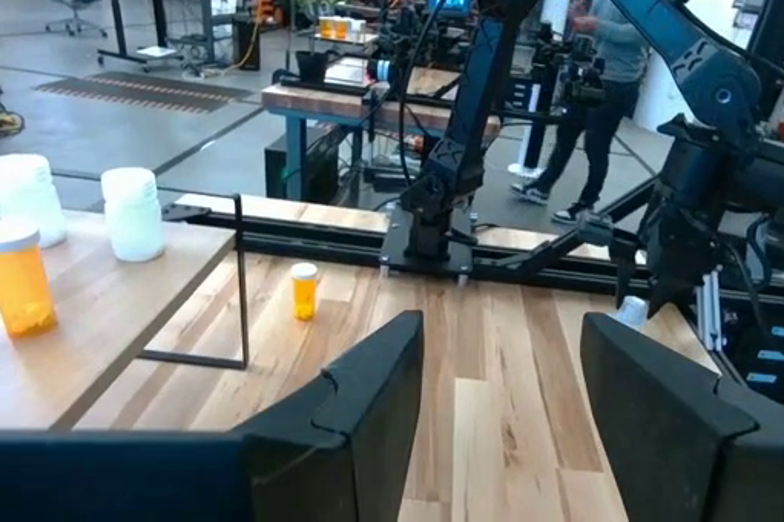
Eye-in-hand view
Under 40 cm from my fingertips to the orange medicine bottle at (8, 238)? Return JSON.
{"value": true}
